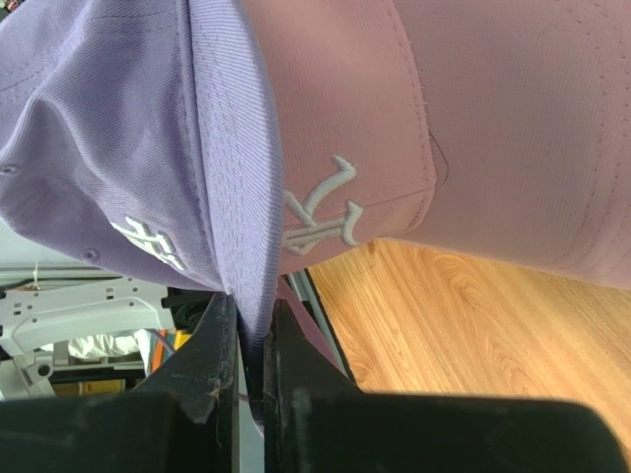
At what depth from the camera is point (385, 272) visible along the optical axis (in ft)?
1.49

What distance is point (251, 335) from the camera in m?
0.11

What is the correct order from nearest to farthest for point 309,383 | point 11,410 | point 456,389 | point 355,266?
point 11,410
point 309,383
point 456,389
point 355,266

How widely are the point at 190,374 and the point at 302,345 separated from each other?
0.02 m

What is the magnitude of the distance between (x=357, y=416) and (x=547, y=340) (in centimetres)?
30.3

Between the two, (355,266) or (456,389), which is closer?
(456,389)

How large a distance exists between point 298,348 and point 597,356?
0.767 ft

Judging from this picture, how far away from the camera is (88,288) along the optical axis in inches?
22.97

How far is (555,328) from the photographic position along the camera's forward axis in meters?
0.30

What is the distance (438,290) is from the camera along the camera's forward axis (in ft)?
1.28

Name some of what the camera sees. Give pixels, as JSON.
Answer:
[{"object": "pink cap", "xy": [523, 117]}]

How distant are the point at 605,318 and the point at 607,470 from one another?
0.27 meters

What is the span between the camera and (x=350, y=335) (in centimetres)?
51.1

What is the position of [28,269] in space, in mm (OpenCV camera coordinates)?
(-519, 59, 871)

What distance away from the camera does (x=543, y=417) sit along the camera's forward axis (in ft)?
0.11

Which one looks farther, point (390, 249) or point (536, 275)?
point (390, 249)

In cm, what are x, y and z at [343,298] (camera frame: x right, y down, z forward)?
(2.7, 6.3, 52.6)

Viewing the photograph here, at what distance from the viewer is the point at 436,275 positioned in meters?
0.39
